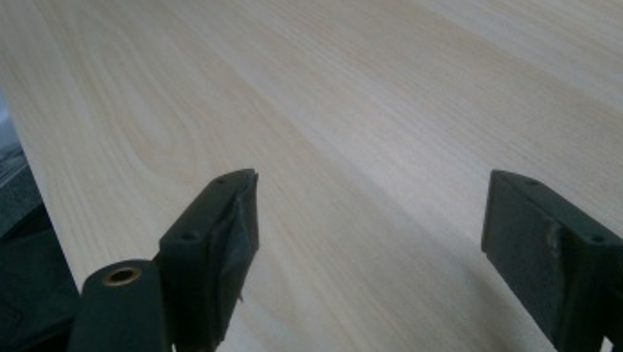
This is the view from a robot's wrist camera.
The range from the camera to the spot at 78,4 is 264 millimeters.
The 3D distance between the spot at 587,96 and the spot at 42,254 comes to 316 millimeters.
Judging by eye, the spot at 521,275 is 83 millimeters from the camera.
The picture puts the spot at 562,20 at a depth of 149 millimeters.
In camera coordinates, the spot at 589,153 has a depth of 125 millimeters.
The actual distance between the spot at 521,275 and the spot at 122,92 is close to 205 millimeters.
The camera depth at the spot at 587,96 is 133 millimeters.
